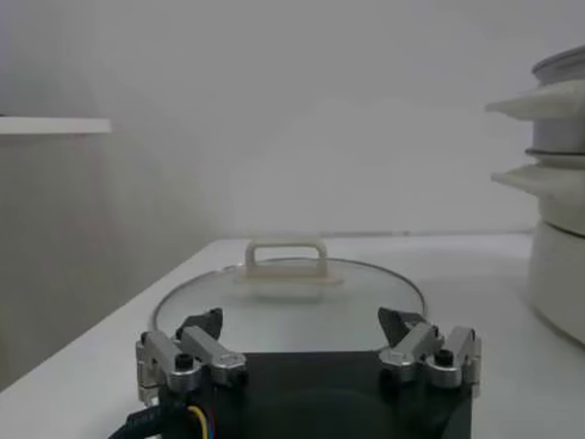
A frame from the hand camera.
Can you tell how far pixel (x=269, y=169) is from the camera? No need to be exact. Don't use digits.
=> seventy centimetres
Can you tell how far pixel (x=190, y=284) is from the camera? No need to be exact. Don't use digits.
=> forty-eight centimetres
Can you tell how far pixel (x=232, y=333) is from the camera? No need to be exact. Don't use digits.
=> thirty-five centimetres
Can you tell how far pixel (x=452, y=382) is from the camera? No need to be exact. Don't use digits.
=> fourteen centimetres
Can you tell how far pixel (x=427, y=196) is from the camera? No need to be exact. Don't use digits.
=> sixty-six centimetres
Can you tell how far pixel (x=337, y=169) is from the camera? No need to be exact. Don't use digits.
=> sixty-eight centimetres
